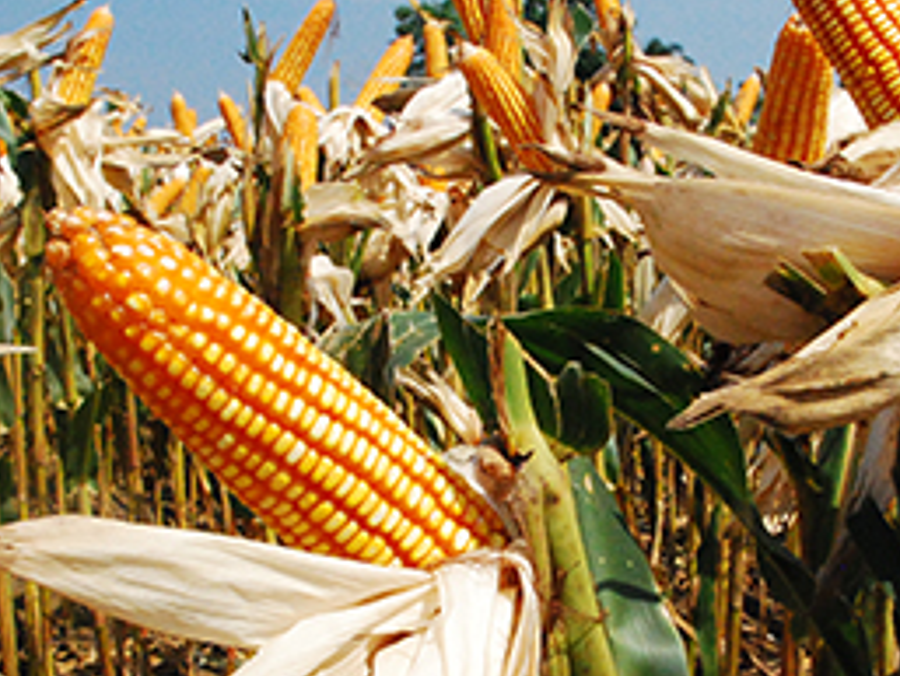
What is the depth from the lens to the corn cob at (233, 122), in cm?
622.7
